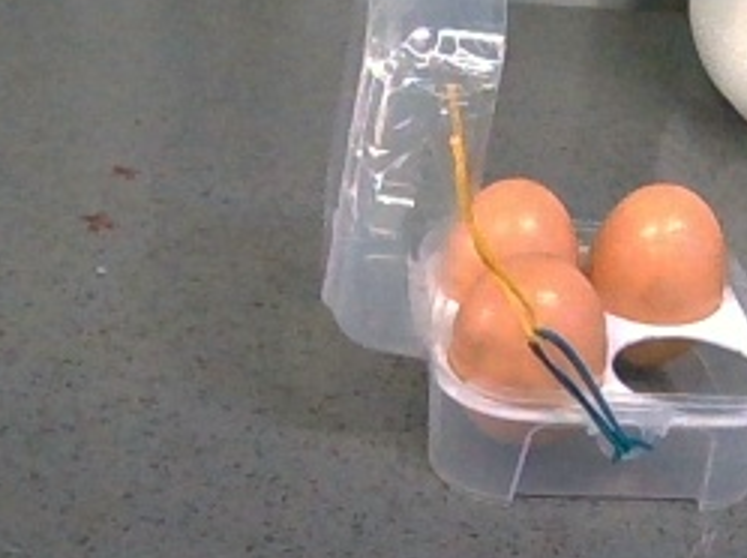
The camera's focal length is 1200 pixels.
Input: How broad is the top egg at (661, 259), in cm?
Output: 4.0
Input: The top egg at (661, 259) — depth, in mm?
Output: 345
